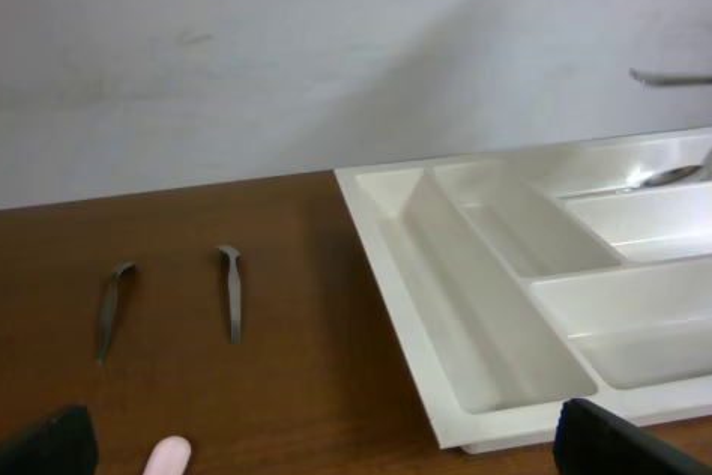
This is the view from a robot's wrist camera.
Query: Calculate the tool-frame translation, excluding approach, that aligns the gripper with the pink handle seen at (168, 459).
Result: 9.0cm to the left, 15.2cm down
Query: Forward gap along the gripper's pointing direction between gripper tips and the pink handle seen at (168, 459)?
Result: About 12.5cm
